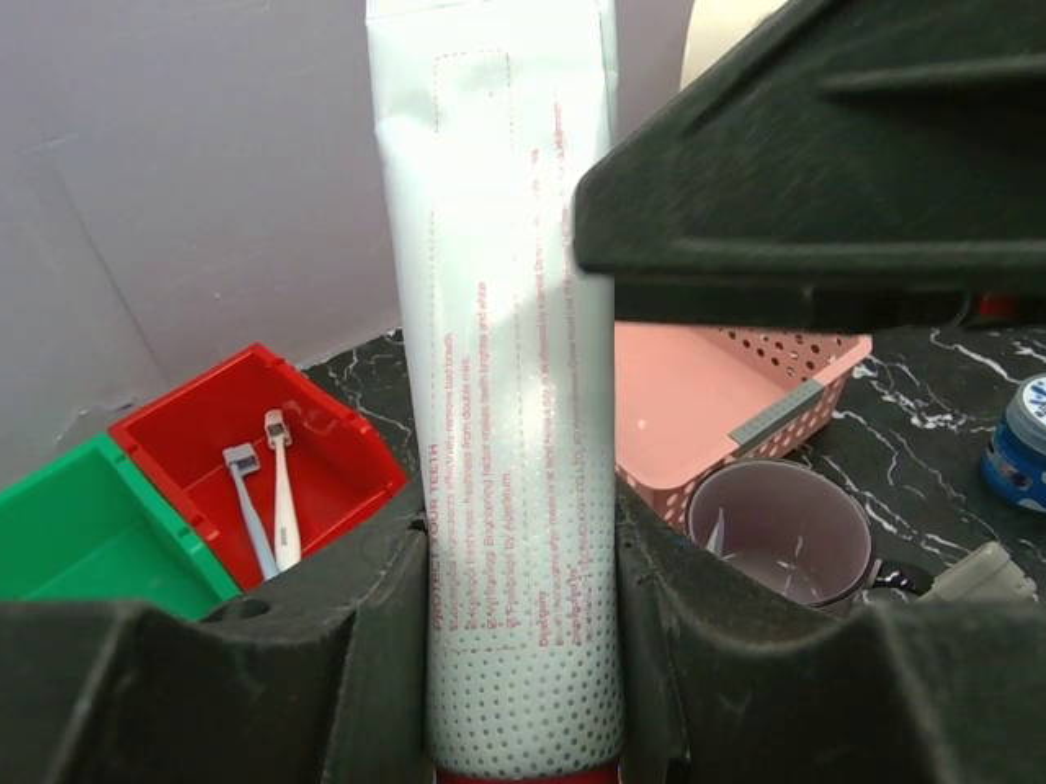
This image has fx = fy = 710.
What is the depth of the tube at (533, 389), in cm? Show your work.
Real size ≈ 3.0 cm
Edge pixels: (413, 391), (612, 389)
Size in pixels = √((612 - 413)² + (391 - 389)²) = 199 px
Depth = focal length × real size / size in pixels = 710 × 3.0 / 199 = 10.7 cm
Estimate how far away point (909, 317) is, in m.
0.158
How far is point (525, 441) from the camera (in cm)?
10.5
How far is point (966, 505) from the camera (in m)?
0.474
